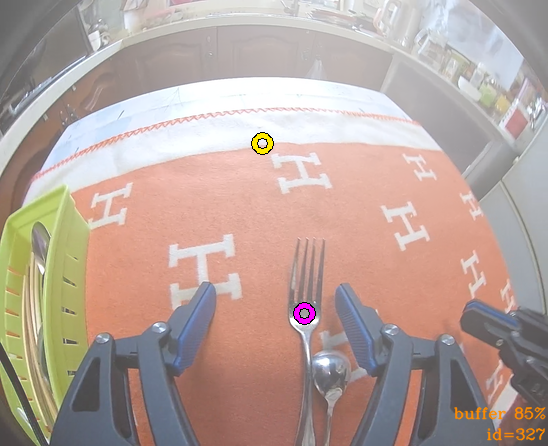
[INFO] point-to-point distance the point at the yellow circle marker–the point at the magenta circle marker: 6.1 inches
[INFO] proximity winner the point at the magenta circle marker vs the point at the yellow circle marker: The point at the magenta circle marker
